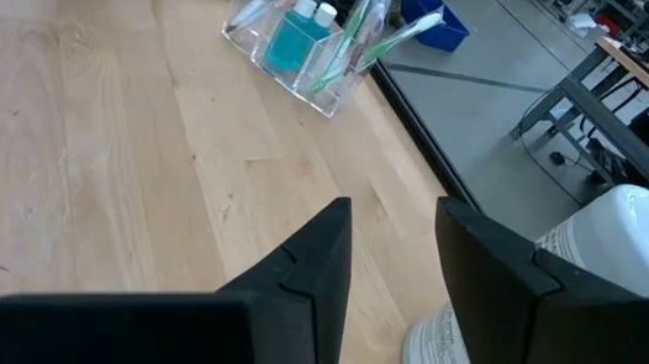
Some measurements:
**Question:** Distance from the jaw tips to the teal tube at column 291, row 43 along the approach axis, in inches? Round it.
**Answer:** Ignoring sideways offset, the teal tube at column 291, row 43 is ahead of the fingertips along the gripper's axis by 16 in.

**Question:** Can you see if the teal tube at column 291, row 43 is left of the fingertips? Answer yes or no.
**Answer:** yes

